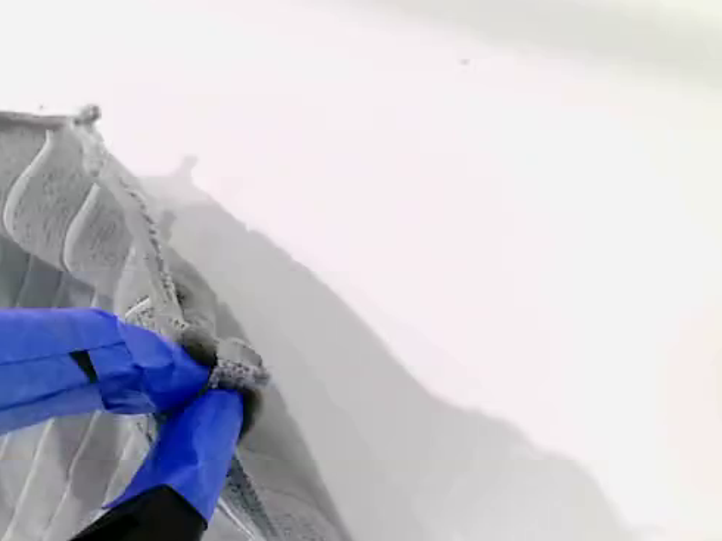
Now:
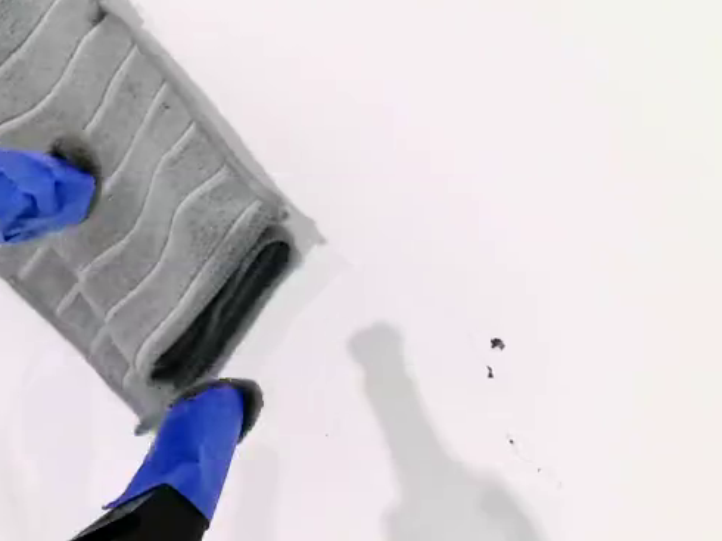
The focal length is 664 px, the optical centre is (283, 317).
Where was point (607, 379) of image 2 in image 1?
out of view
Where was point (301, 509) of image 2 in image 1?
out of view
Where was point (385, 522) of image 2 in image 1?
out of view
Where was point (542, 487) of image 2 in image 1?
out of view
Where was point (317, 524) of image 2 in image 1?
out of view
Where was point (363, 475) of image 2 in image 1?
out of view
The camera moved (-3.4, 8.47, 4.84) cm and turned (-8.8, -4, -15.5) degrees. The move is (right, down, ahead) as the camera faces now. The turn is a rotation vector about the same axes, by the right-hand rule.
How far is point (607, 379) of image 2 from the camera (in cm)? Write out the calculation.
Same point in image 1: out of view, so can't triangulate
Depth by eye ≈ 17.7 cm
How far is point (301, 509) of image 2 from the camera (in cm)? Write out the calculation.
Same point in image 1: out of view, so can't triangulate
Depth by eye ≈ 23.7 cm
